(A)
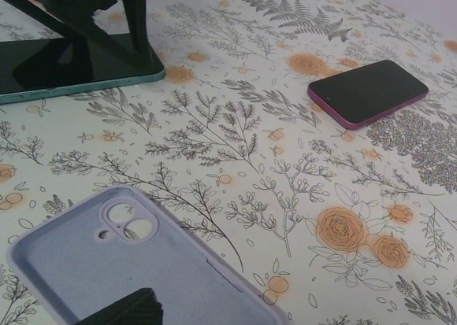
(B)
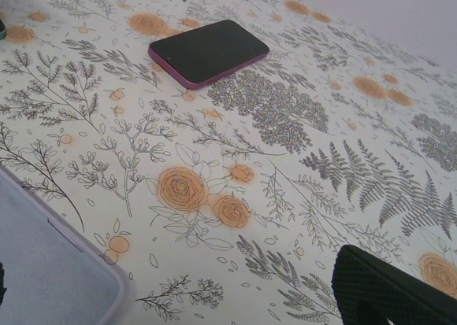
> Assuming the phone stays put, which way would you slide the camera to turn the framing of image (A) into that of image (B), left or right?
right
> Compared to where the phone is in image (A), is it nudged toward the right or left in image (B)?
left
